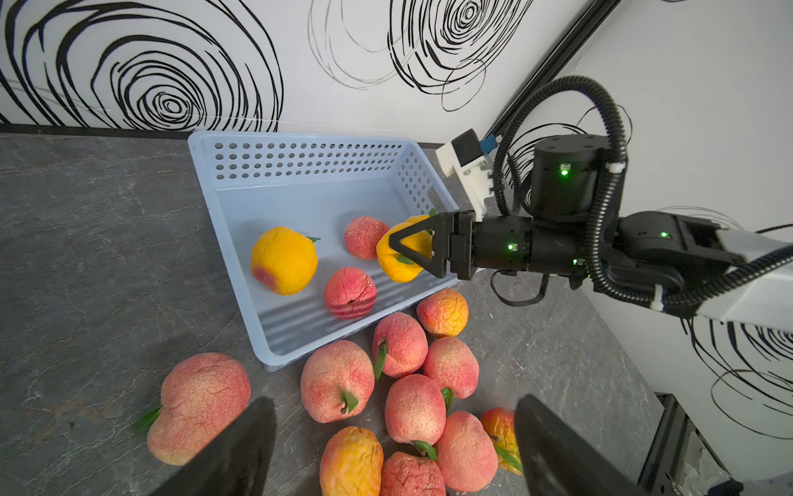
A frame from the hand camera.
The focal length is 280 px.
Going 0.1 m along the direction the fingers point: short of the pink peach at (351, 292) still? Return a boolean. true
Does the TCP fall short of the basket at (304, 183) after 0.17 m along its heading? Return a boolean. true
How far laterally do the gripper fingers have to travel to be aligned with the basket at (304, 183), in m? 0.141 m left
how far the red peach at (205, 393) from gripper fingers
Report lengths in m. about 0.197 m
Determine the left-right offset of the pink peach at (351, 292) from the fingertips. Report lengths in m. 0.049 m left
